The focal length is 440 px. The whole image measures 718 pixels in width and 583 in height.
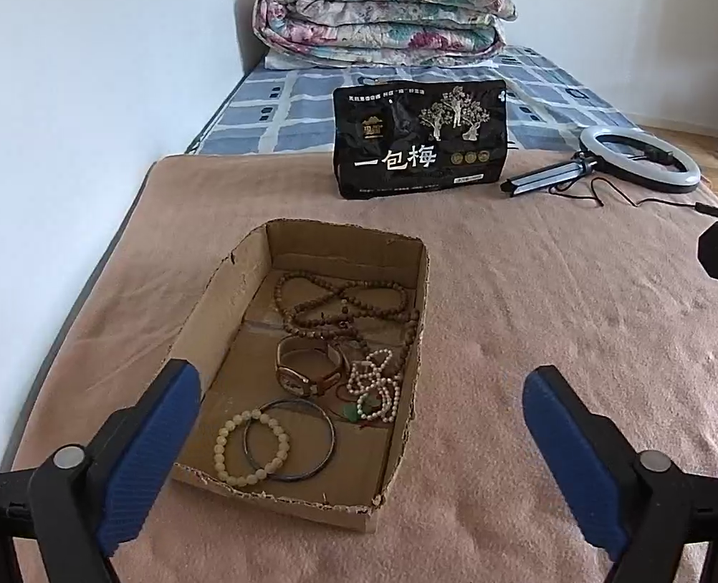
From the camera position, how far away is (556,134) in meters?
0.783

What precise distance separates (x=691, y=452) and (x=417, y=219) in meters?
0.409

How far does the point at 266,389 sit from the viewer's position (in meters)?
0.353

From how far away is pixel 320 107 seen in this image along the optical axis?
871 millimetres

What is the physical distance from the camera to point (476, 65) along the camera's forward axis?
115.4 centimetres

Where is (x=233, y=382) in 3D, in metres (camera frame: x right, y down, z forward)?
(-0.104, 0.077, 0.358)

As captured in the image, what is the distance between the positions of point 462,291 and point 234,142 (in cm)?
51.8

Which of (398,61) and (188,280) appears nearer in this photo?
(188,280)

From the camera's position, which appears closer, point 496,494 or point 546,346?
point 496,494

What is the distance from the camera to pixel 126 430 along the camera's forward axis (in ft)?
0.279

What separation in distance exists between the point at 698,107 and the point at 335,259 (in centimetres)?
226.9

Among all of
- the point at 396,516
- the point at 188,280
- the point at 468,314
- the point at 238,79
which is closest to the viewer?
the point at 396,516

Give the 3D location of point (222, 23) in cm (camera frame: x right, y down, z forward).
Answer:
(-33.3, -64.0, 89.1)

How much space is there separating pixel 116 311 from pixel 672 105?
7.673 ft

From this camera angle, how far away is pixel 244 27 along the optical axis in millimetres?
1088

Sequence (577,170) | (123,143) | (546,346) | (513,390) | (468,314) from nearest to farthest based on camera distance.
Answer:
(513,390) → (546,346) → (468,314) → (123,143) → (577,170)

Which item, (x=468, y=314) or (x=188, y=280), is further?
(x=188, y=280)

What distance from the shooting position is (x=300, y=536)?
270 mm

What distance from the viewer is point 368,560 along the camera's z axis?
0.848 ft

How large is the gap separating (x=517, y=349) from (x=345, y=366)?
0.158 m

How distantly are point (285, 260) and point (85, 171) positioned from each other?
0.274 m

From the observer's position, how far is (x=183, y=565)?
0.807ft

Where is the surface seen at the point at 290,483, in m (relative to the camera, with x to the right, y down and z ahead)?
(-0.048, 0.138, 0.292)
